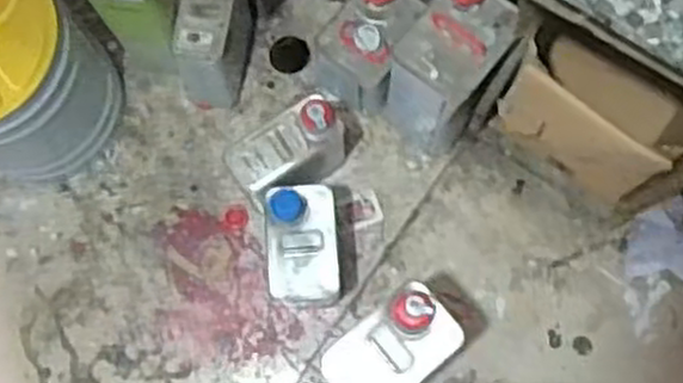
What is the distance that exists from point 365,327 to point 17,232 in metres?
0.654

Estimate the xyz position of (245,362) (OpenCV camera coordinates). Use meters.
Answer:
(-0.149, 0.263, 1.336)

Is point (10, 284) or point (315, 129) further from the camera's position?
point (10, 284)

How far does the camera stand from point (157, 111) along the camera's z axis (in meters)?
1.370

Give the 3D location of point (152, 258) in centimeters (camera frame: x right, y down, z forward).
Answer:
(-30.0, 10.6, 136.4)

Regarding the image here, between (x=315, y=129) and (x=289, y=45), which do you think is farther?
(x=289, y=45)

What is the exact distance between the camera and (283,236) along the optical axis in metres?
1.214

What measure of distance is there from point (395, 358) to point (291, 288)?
0.234 m

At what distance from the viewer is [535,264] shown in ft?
4.423

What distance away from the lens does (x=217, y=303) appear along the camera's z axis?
4.416ft

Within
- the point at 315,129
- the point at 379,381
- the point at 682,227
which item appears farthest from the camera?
the point at 682,227

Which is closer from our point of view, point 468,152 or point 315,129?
point 315,129

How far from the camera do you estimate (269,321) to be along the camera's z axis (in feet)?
4.413

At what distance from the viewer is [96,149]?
4.544 ft

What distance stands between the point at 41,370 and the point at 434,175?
0.694m

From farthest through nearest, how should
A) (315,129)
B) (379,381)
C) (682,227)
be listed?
(682,227) > (315,129) > (379,381)

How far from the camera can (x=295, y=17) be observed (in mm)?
1415

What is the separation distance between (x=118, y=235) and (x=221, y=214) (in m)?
0.169

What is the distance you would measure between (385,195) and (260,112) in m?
0.240

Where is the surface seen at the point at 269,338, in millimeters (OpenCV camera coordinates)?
(-113, 227, 1341)

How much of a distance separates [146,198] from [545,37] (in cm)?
66.5

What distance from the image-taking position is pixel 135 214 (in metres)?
1.378

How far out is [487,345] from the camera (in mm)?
1326
